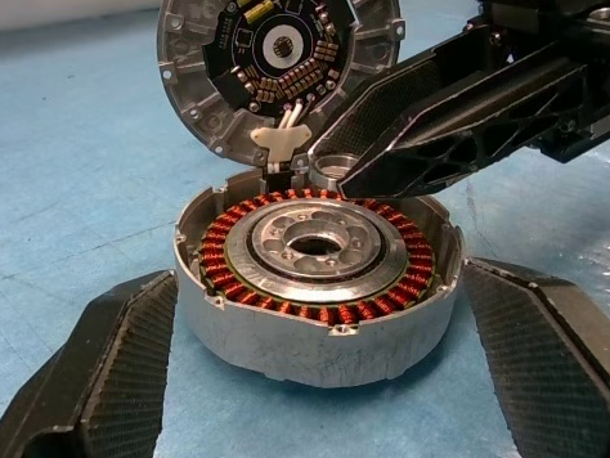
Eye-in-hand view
the surface at (469, 402) distance from lens (m): 0.15
the housing at (317, 275) distance from lens (m): 0.15
farther one between the surface at (3, 436) and the surface at (479, 93): surface at (479, 93)
nearer to lens (the surface at (602, 429) / the surface at (577, 149)): surface at (602, 429)
est. distance the housing at (317, 275) to the surface at (469, 402) (m): 0.05
